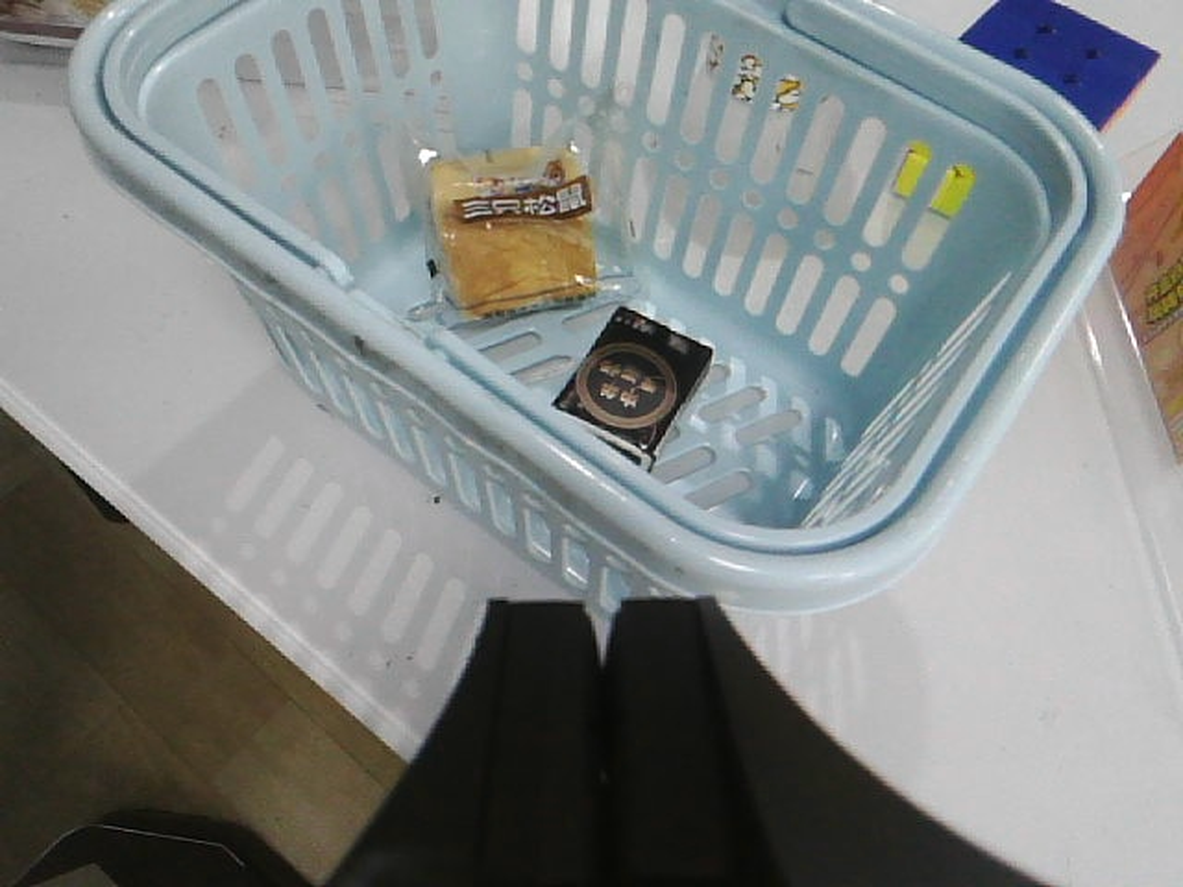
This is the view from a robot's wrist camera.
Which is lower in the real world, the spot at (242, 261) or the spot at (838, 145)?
The spot at (838, 145).
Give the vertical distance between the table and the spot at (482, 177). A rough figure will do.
About 79 millimetres.
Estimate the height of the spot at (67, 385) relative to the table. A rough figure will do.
About 0 millimetres.
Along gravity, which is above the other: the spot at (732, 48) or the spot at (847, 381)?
The spot at (732, 48).
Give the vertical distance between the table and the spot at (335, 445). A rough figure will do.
About 0 millimetres.
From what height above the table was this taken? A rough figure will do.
About 395 millimetres.
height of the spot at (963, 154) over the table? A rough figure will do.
About 160 millimetres.
